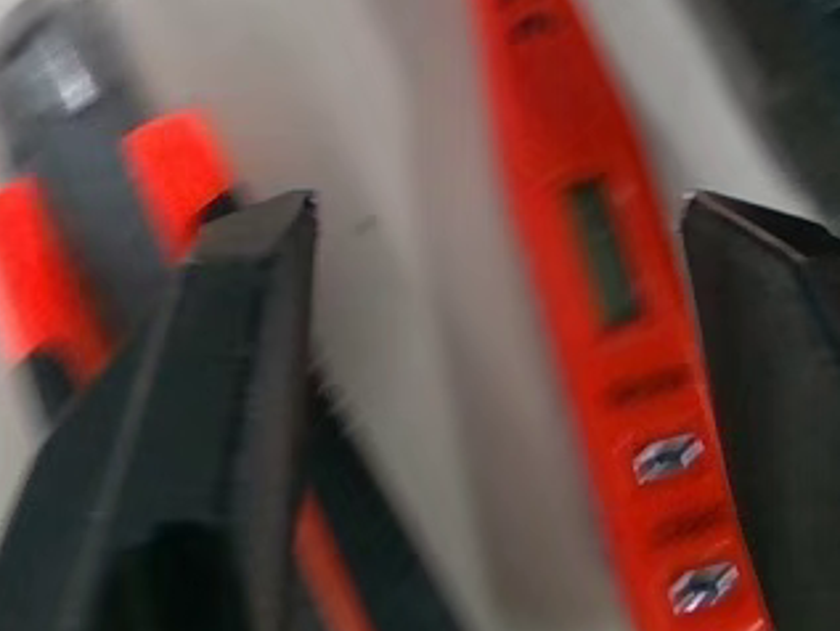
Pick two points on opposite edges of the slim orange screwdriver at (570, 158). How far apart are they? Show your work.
Physical size ≈ 1.7 cm
Edge pixels: (501, 179), (640, 138)
Apparent size = √((640 − 501)² + (179 − 138)²) = 145 px
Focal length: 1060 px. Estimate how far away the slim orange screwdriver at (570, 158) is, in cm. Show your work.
Distance from the camera = focal length × physical size / apparent size = 1060 × 1.7 / 145 = 12.4 cm
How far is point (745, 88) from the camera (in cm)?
12.8
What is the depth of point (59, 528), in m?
0.065
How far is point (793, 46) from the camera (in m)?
0.121
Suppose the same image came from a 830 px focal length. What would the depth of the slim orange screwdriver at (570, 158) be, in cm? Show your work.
Distance from the camera = focal length × physical size / apparent size = 830 × 1.7 / 145 = 9.7 cm
